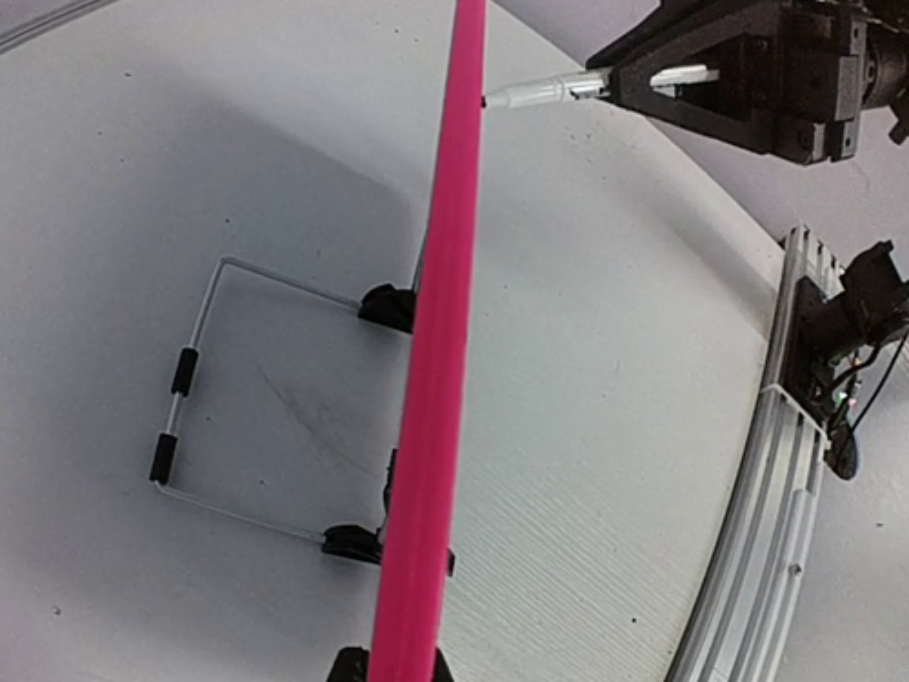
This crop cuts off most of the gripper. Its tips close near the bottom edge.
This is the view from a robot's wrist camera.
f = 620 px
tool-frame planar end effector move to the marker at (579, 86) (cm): 6.3 to the right, then 8.6 up
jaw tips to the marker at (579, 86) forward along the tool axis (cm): 15.5
